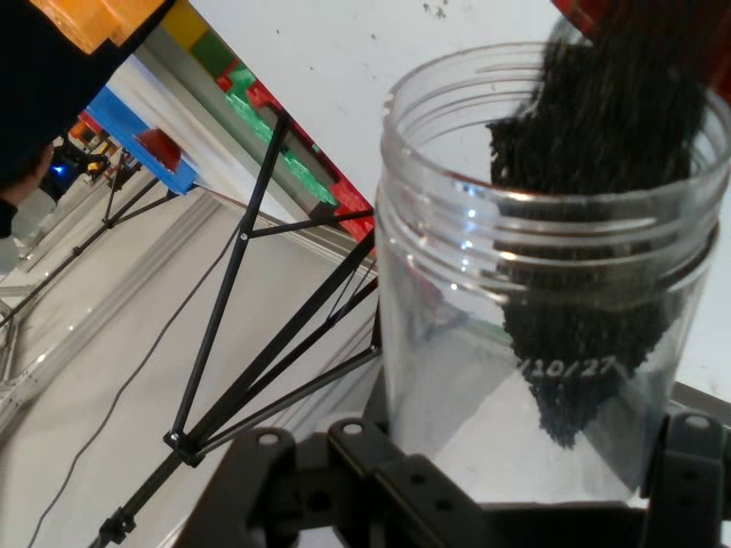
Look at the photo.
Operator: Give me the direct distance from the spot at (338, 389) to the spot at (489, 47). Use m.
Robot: approximately 0.937 m
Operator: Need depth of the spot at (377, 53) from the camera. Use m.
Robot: approximately 0.481 m
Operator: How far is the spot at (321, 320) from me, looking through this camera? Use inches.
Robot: approximately 56.3 in
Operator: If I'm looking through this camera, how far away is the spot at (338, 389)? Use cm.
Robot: approximately 123.2 cm
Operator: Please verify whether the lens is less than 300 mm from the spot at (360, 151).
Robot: no
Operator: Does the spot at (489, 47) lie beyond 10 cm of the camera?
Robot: yes
